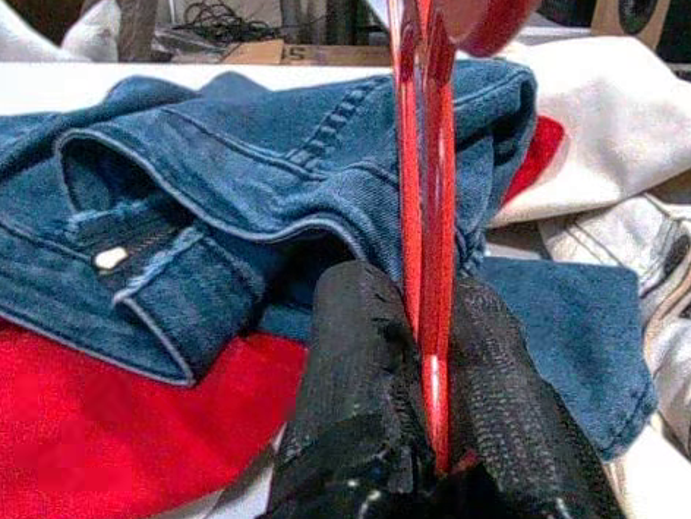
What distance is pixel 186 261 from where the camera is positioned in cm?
19.6

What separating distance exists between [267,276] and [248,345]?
0.077 feet

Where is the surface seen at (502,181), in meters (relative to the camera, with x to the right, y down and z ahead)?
(0.058, -0.029, 0.216)

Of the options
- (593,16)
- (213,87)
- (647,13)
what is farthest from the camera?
(593,16)

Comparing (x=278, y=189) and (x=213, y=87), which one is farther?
(x=213, y=87)

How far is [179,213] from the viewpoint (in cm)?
21.5

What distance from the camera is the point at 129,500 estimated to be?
0.17 meters

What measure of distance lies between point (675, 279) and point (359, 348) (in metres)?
0.19

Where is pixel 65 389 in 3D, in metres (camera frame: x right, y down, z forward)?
(-0.089, 0.041, 0.191)

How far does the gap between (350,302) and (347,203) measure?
0.286 feet

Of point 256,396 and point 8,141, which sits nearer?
point 256,396

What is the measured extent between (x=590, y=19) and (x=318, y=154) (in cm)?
98.2

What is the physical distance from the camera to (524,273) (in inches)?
9.00

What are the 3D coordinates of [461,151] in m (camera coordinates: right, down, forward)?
(0.038, -0.035, 0.192)

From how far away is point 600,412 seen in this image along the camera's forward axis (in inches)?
7.20

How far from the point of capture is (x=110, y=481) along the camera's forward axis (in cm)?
17.1

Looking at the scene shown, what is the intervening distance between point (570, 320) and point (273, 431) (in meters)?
0.11

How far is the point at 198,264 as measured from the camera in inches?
7.70

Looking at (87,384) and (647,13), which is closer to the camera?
(87,384)

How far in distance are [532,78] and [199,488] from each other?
0.566 ft

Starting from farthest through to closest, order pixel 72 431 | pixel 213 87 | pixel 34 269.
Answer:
pixel 213 87
pixel 34 269
pixel 72 431

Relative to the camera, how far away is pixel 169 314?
186 mm

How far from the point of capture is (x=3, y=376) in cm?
19.0
